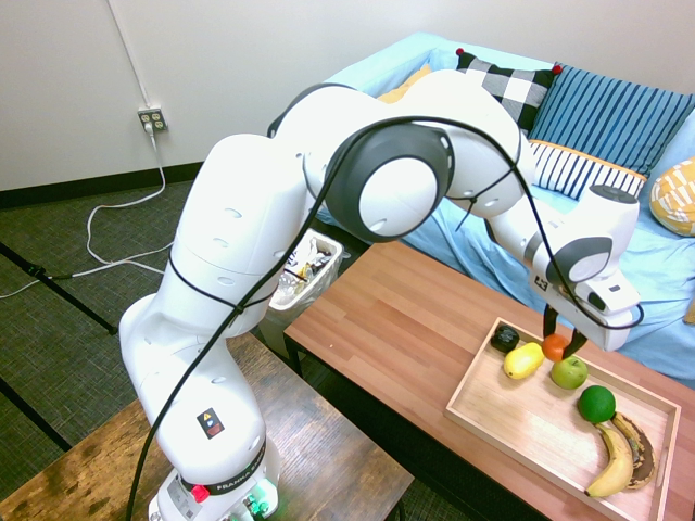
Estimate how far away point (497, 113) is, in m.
0.433
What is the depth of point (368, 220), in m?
0.364
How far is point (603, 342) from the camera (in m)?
0.702
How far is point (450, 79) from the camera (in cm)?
41.3
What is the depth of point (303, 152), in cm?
40.7
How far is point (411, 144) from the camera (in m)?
0.348
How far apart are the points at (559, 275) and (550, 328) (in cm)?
25.8
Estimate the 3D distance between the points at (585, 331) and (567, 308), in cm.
4.9
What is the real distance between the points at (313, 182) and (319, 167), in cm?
2.6
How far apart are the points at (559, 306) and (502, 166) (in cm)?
44.1
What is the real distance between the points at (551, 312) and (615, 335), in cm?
14.5
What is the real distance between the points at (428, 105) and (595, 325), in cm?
51.4
